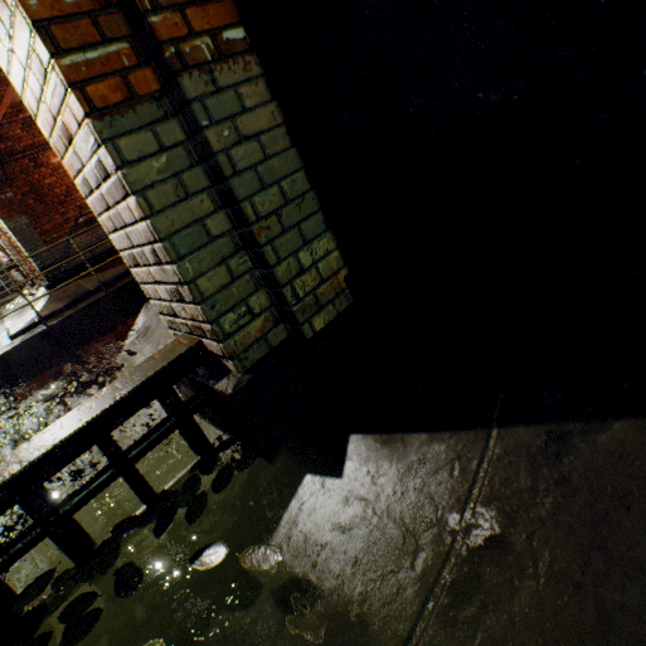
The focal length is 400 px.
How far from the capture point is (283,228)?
1.61 m

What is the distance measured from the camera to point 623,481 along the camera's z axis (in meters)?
1.02

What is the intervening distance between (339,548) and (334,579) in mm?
89

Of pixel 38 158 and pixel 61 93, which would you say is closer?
pixel 61 93

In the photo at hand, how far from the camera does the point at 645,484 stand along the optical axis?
99 cm

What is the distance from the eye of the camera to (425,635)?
1.06m

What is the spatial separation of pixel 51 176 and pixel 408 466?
36.4 feet

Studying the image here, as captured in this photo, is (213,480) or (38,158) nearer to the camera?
(213,480)

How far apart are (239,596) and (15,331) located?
902 centimetres

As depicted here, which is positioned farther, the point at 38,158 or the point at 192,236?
the point at 38,158

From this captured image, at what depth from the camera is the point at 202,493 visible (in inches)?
66.6

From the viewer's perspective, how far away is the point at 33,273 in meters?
12.0

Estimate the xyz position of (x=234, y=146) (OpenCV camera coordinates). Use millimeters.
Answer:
(-330, -657, 1443)

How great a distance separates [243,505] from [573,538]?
1152 millimetres

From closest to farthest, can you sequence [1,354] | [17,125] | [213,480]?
[213,480] → [1,354] → [17,125]

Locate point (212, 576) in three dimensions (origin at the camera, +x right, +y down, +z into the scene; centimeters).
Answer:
(-40, 90, 148)

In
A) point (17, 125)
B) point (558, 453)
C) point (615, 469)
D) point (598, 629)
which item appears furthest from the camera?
point (17, 125)

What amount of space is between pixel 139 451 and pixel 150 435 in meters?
0.08

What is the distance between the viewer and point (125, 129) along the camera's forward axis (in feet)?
4.39

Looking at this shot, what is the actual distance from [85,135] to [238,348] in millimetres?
987

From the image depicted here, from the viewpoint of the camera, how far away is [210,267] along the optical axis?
5.22 feet

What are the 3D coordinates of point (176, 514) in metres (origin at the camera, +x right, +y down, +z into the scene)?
(-0.66, 0.85, 1.82)

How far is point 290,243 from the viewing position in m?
1.64
